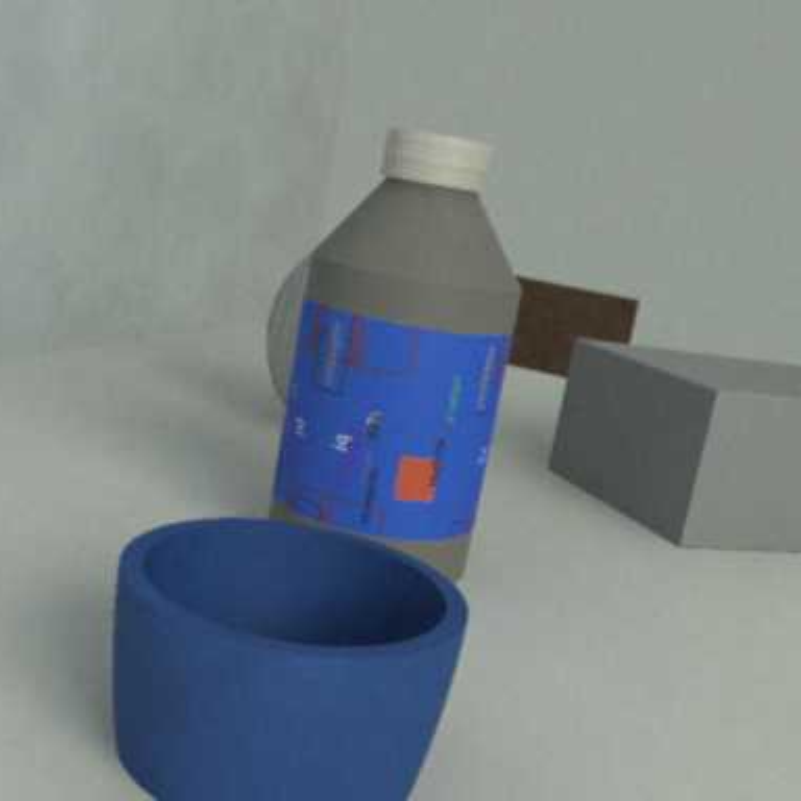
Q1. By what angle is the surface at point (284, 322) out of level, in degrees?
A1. 89

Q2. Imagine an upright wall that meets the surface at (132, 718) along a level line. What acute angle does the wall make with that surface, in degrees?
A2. 8

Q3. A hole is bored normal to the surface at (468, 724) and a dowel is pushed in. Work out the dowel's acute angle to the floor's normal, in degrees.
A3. 0

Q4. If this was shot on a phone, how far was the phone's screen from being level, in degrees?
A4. 79

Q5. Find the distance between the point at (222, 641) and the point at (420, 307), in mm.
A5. 135

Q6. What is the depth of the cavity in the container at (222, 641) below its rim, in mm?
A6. 32

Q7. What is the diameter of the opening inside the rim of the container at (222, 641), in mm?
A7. 57

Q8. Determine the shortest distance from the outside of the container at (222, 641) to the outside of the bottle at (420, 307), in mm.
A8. 61

